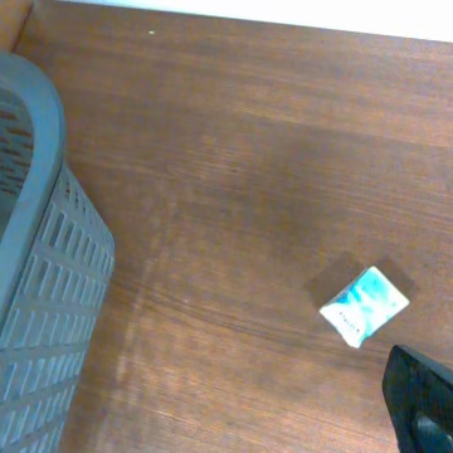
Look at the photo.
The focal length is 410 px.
- the packet at x=370, y=301 range from camera: 42 cm
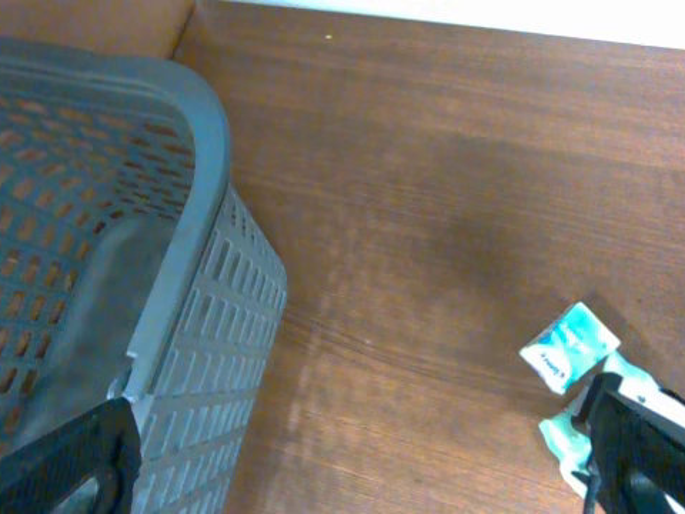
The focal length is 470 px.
- the grey slatted basket at x=99, y=279 range from camera: 53 cm
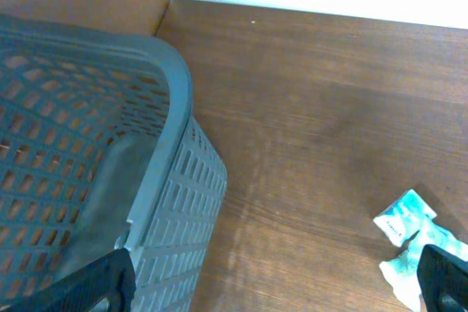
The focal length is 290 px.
- the packet at x=398, y=221 range from camera: 42 cm
